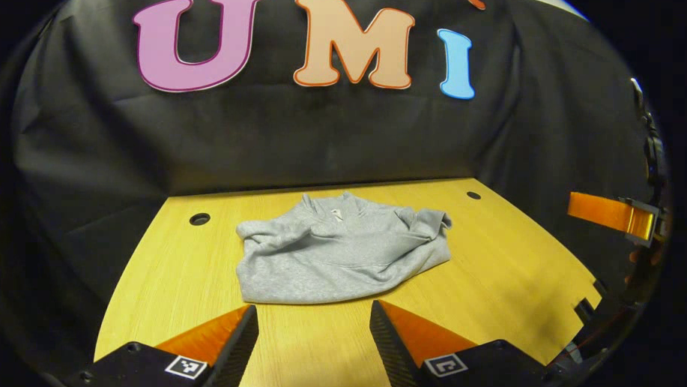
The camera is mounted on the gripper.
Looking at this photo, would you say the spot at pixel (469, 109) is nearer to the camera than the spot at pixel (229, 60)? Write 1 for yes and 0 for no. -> 0
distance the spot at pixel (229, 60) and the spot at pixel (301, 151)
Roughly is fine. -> Approximately 309 mm.
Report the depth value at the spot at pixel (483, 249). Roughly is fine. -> Approximately 480 mm.
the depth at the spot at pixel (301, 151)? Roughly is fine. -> Approximately 587 mm.
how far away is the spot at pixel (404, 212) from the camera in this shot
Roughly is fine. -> Approximately 558 mm.
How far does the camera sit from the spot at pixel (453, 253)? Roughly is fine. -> Approximately 461 mm.
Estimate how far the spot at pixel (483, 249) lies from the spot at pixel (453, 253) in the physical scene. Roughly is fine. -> Approximately 95 mm.
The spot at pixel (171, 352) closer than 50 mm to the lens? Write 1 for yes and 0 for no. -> 0
